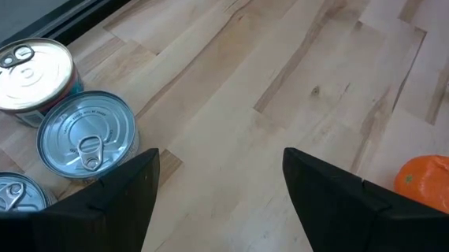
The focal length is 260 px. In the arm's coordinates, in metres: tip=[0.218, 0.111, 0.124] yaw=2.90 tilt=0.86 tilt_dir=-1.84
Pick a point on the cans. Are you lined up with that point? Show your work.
Cans: pixel (87, 133)
Going straight down, the gripper lands at: (205, 208)
Gap right in the image ≈ -0.107 m
Gap up in the image ≈ 0.057 m
Image right, in the arm's axes = (cos(yaw), sin(yaw)) = (cos(2.90), sin(2.90)) = (-0.971, 0.239)
Image up, in the arm's axes = (-sin(yaw), cos(yaw)) = (-0.239, -0.971)
Move = gap right × image right + gap up × image up = -0.107 × (-0.971, 0.239) + 0.057 × (-0.239, -0.971) = (0.090, -0.081) m
Target = tip + move = (0.218, 0.111) + (0.090, -0.081) = (0.308, 0.030) m
Distance to move = √(0.090² + (-0.081)²) = 0.121 m
Lined up (within 0.02 m)? 0.121 ≥ 0.02, so no
